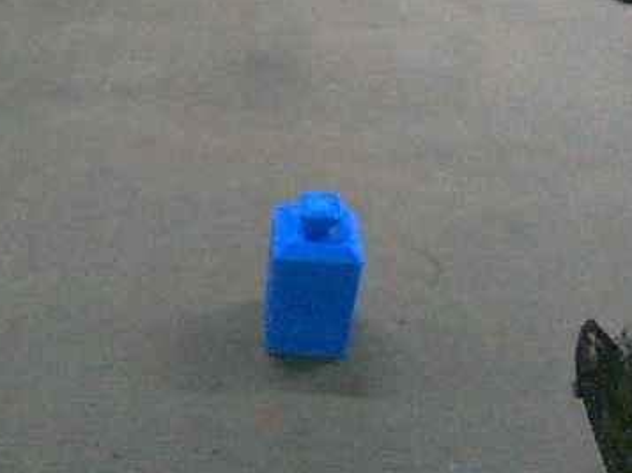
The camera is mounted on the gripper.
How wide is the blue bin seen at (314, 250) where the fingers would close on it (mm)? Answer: 46mm
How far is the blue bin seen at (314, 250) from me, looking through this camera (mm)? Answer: 362mm
